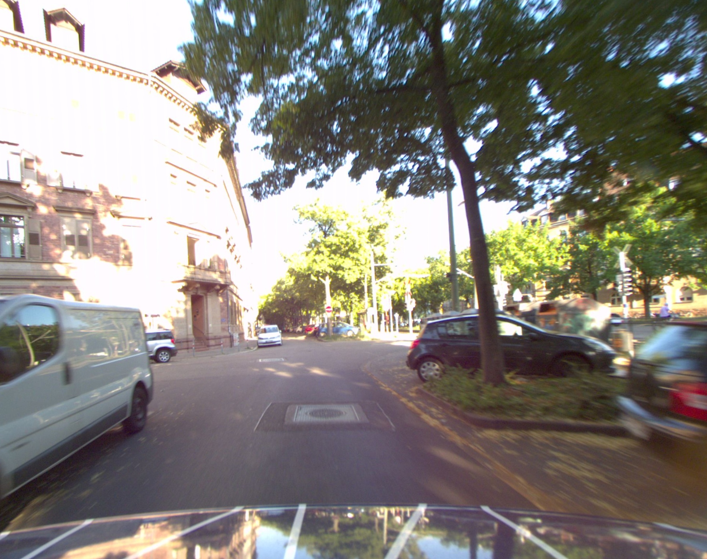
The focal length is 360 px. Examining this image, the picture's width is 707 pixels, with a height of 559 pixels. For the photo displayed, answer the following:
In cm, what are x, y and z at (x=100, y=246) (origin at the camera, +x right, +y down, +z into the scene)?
(-1426, -192, 1848)

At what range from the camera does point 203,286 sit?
23.5m

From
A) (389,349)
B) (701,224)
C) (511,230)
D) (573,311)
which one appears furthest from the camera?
(511,230)

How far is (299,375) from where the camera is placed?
10.4m

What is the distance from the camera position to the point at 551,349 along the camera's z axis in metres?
7.28

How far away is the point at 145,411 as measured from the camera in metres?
5.07

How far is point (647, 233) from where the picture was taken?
142 feet

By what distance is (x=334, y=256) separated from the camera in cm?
3276

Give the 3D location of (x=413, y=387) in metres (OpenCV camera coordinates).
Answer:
(1.35, 2.58, 8.50)

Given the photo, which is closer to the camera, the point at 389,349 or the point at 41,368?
the point at 41,368

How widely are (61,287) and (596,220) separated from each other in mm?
22847

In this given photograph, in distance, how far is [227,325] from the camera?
2554 centimetres

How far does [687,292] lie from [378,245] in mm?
44093

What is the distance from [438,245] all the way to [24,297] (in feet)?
198

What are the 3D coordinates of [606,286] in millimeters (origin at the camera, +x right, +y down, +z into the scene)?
(36830, 1524, 59384)

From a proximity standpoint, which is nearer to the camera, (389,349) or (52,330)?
(52,330)

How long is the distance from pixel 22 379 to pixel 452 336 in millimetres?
7436

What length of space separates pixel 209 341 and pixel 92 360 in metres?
21.1

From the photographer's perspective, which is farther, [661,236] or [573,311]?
[661,236]

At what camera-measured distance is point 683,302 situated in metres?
53.2

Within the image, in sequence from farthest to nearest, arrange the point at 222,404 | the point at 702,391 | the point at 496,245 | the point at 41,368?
the point at 496,245 > the point at 222,404 > the point at 41,368 > the point at 702,391

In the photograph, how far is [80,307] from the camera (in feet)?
56.9

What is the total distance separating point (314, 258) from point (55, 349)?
95.2ft
